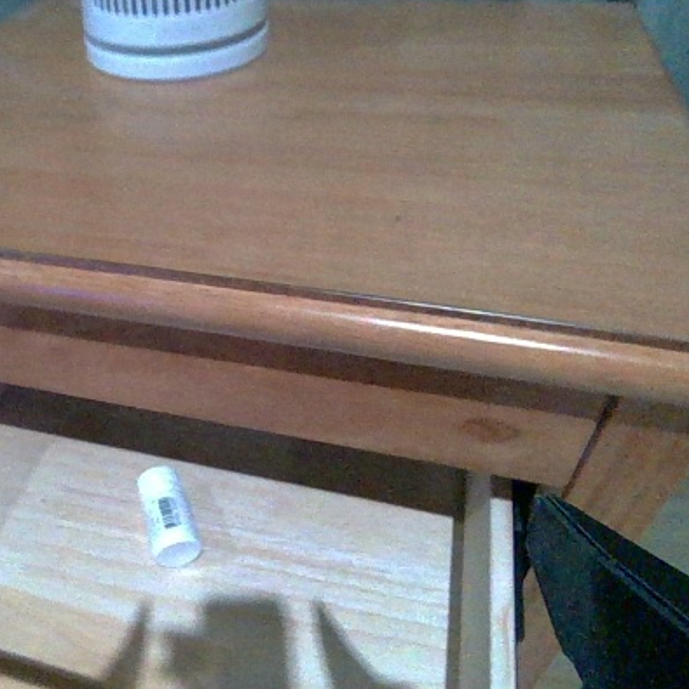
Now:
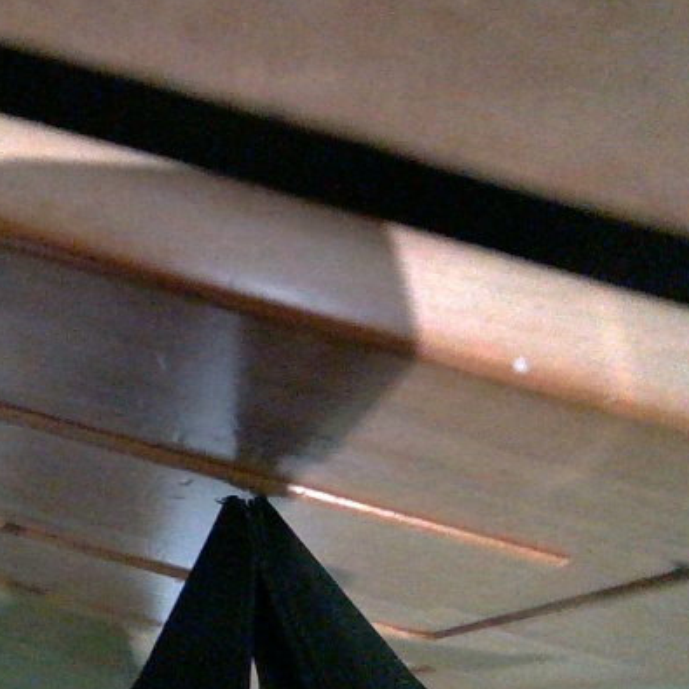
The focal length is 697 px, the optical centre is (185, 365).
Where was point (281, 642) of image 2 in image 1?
on the gripper
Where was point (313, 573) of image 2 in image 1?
on the gripper
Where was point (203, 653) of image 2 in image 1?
on the gripper
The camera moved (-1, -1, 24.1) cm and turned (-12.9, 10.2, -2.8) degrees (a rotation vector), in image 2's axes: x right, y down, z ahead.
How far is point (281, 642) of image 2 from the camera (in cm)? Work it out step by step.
In image 1: it moves with the camera, so can't triangulate
Estimated depth ≈ 7.5 cm
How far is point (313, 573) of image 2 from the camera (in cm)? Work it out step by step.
In image 1: it moves with the camera, so can't triangulate
Estimated depth ≈ 8.0 cm
